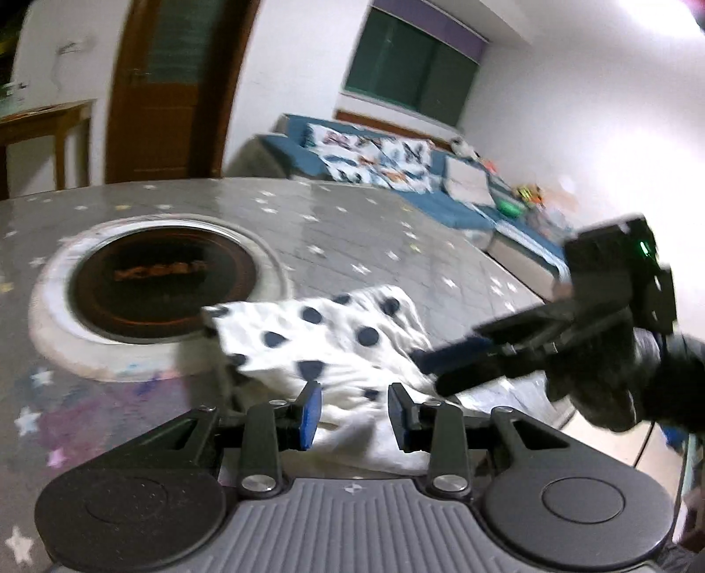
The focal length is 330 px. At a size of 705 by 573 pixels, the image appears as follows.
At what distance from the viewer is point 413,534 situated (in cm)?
4.4

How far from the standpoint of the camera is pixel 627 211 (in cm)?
206.0

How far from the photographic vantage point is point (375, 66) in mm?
2639

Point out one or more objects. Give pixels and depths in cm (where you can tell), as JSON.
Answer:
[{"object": "wooden side table", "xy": [45, 120]}, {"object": "blue sofa", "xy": [435, 206], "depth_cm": 227.4}, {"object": "round dark cooktop", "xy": [162, 281], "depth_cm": 31.9}, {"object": "grey star-patterned tablecloth", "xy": [375, 229], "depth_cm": 59.0}]

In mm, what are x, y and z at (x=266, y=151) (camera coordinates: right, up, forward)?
(-529, 959, 1763)

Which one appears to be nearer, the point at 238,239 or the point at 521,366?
the point at 521,366

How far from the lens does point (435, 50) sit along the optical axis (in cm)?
270.7

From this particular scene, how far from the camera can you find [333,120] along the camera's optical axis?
7.361 ft

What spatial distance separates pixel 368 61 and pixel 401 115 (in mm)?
678

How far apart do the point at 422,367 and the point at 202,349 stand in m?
0.184

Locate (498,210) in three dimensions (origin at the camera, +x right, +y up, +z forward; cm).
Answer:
(138.7, 96.2, 283.9)

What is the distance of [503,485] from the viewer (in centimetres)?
5.3

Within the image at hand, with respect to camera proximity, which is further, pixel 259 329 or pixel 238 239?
pixel 238 239

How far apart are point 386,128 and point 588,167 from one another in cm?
202.0

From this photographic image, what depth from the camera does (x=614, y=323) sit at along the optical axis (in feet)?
0.573

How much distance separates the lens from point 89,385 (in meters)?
0.190

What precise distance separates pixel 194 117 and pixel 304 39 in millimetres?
965

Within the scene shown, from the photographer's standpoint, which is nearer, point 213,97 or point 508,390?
point 508,390
